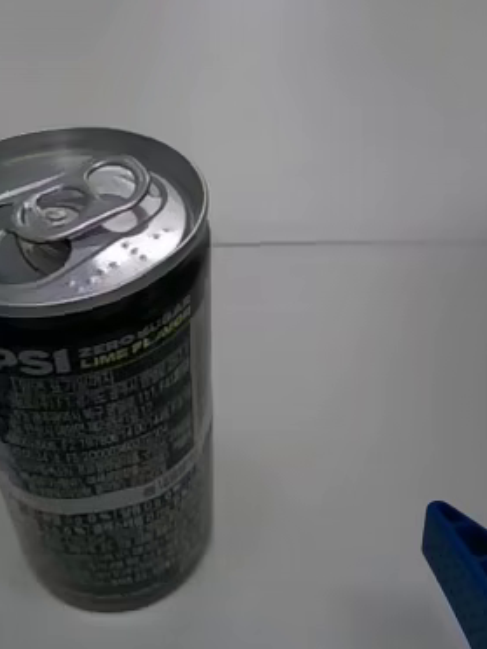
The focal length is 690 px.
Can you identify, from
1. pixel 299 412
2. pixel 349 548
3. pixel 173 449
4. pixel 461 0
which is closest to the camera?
pixel 173 449

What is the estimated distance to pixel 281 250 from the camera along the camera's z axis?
27.5cm

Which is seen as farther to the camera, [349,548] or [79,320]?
[349,548]

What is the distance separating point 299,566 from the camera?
0.179 metres

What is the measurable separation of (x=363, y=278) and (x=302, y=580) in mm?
124

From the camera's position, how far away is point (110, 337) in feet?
0.347

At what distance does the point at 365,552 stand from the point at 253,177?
18.4 cm

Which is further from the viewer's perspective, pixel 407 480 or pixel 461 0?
pixel 461 0

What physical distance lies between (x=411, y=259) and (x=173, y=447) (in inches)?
6.54

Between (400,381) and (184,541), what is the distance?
3.83 inches

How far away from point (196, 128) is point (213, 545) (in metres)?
0.227

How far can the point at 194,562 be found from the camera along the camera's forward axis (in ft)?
0.574

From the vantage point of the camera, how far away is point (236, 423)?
0.213 meters

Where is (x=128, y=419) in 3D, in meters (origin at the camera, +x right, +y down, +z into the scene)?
(-0.020, 0.017, 0.120)

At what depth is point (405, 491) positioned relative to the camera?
197 millimetres

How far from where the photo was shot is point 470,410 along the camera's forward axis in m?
0.219

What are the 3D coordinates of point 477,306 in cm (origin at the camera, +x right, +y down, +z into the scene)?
(8.3, -0.6, 25.4)

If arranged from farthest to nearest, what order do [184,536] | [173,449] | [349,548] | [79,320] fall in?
[349,548], [184,536], [173,449], [79,320]

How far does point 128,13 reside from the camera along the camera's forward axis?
1.495 ft

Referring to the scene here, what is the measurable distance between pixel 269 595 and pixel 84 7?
424mm

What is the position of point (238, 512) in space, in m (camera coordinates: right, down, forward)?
(-0.002, 0.052, 0.190)

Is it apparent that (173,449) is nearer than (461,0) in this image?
Yes

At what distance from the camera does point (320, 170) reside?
0.318m
